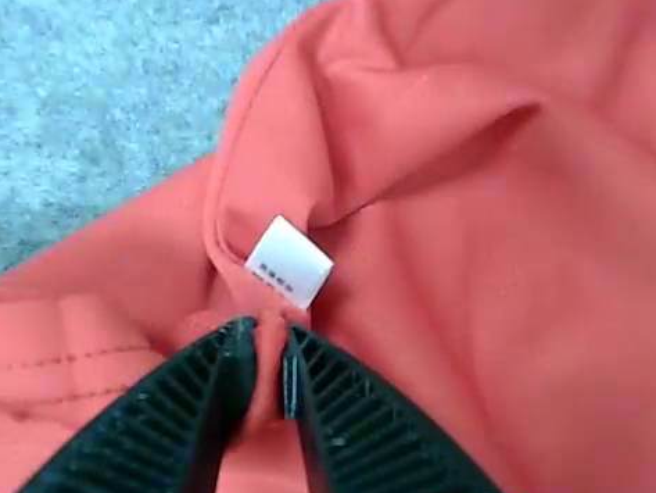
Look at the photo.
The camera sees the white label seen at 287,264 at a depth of 13.3 cm.
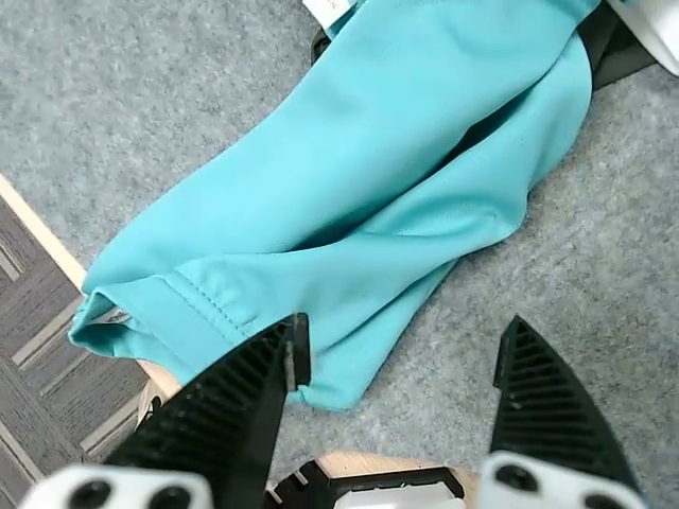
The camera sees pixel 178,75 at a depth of 23.7 cm.
